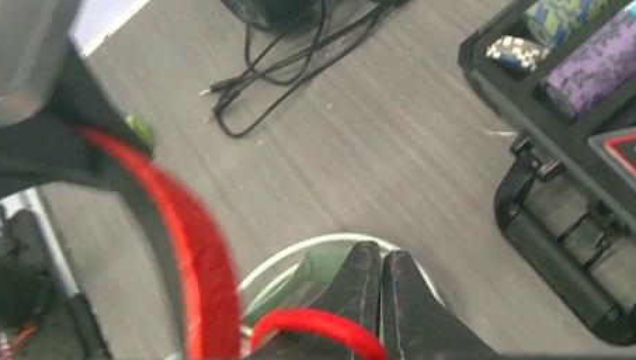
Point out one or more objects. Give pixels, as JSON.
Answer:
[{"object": "red cable", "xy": [312, 325]}]

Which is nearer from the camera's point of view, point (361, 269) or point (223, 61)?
point (361, 269)

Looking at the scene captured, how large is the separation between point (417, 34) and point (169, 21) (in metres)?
0.300

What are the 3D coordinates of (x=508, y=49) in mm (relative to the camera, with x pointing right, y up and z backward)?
(134, 91, -411)

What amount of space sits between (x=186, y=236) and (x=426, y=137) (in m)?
0.322

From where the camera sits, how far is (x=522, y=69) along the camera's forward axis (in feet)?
1.352

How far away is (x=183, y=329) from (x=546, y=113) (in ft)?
0.970

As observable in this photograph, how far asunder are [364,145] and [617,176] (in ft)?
0.708

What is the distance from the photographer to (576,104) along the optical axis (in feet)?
1.240

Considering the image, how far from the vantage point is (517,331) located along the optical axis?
1.319ft

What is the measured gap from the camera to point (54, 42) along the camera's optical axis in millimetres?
112

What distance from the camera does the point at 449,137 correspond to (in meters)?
0.482

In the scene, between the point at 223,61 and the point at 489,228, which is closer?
the point at 489,228

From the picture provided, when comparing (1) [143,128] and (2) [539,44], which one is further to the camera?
(1) [143,128]

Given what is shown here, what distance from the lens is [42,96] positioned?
0.114 meters

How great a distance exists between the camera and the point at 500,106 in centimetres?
42.5

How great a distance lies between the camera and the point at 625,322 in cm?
34.9

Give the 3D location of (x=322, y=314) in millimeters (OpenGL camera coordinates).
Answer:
(1, -21, -97)
